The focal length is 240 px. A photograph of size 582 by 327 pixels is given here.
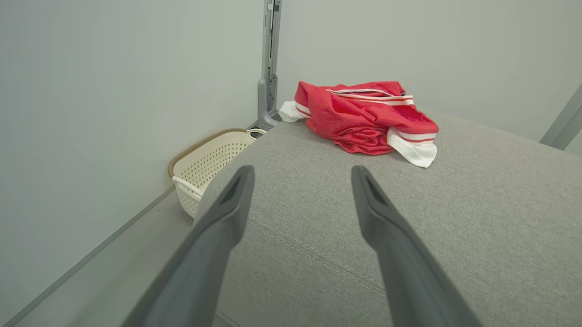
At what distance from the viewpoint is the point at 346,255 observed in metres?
0.252

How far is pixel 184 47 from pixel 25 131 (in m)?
0.335

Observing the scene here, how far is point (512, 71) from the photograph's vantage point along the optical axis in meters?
0.665

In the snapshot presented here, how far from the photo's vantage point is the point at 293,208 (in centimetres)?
28.4

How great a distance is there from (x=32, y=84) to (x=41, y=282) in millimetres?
335

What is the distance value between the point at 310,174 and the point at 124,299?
50.3 cm

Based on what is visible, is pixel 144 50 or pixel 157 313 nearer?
pixel 157 313

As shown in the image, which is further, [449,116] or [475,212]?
[449,116]

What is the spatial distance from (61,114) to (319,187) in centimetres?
40.3

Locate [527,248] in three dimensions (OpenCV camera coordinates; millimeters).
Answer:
(256, 92, 249)

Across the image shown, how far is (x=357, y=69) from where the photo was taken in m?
0.872

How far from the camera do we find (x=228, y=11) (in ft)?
2.084

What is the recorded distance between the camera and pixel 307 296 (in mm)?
261

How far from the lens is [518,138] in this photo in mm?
454

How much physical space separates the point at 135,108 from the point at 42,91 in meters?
0.154

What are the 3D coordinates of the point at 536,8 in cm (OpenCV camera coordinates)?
(64.4, -40.6, 57.7)

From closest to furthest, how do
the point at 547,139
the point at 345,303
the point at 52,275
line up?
the point at 345,303
the point at 52,275
the point at 547,139

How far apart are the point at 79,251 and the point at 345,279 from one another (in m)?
0.507

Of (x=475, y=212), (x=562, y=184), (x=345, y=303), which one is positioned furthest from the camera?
(x=562, y=184)

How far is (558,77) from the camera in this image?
618mm

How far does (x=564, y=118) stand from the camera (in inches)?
25.69

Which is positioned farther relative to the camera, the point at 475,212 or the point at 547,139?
the point at 547,139

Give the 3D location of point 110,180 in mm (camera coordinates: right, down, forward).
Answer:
(-353, 33, 470)
